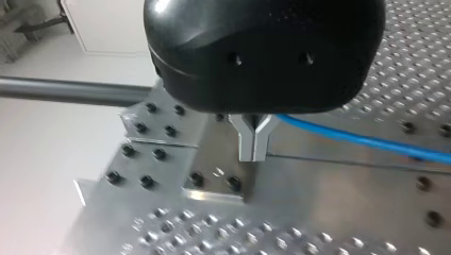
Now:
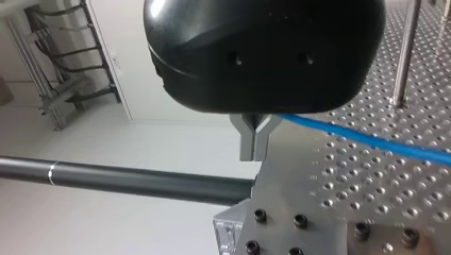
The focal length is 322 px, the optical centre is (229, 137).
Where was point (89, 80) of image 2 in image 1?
[38, 8]
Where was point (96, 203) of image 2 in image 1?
[54, 133]
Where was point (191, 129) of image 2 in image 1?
[148, 61]
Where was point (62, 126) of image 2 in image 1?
[14, 58]
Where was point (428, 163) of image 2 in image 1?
hidden
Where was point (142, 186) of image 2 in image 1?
[69, 95]
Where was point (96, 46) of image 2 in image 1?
out of view
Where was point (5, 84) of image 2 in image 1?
out of view
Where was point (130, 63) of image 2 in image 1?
out of view
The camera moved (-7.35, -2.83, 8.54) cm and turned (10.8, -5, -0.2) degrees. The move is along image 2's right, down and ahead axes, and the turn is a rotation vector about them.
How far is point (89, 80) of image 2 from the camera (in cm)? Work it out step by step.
Match in image 1: (38, 8)
Lens distortion: small
With the camera's turn undone = (38, 8) rotated by (-10.8, 5, 0.2) degrees = (83, 78)
Disparity in x = 83 − 89 = -6 px, too small to triangulate
Estimated depth ≈ 197.1 cm
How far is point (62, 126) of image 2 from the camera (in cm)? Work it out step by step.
Match in image 1: (14, 58)
Lens distortion: small
With the camera's turn undone = (14, 58) rotated by (-10.8, 5, 0.2) degrees = (58, 122)
Disparity in x = 58 − 62 = -4 px, too small to triangulate
Estimated depth ≈ 185.6 cm
